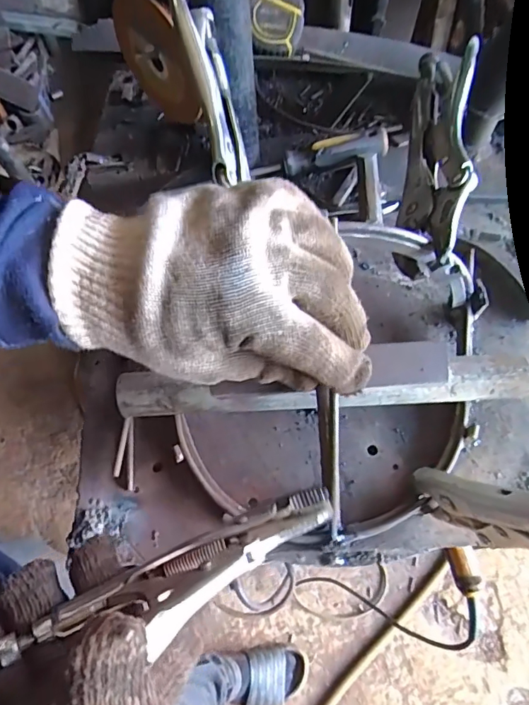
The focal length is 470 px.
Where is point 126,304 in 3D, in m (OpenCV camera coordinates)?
(-0.062, -0.022, 0.214)

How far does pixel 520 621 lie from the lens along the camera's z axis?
104.9cm

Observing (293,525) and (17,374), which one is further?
(17,374)

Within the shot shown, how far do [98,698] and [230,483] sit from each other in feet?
0.691

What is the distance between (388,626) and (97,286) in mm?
1106

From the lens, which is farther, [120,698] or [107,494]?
[107,494]

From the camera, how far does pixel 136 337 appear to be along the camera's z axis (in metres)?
0.217

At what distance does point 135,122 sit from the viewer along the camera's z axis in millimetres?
568

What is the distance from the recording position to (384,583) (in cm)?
106.9

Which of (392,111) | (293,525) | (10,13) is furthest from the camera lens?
(10,13)

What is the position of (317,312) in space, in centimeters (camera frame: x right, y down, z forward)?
(2.5, -1.9, 22.4)

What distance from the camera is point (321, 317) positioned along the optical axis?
8.97 inches

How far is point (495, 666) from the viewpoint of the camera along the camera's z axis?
1.019 metres

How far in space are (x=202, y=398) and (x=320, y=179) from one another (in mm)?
292

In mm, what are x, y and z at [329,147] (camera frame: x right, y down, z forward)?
(66, -206, 474)

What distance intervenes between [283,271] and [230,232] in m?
0.029

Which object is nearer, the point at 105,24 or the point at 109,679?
the point at 109,679

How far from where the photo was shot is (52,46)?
1.618m

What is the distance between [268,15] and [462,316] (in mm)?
344

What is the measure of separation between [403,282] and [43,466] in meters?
1.099

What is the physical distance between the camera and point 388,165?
0.487 m

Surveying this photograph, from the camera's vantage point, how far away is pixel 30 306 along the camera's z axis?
209 millimetres

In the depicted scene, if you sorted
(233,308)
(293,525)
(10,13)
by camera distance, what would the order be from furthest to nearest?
1. (10,13)
2. (293,525)
3. (233,308)
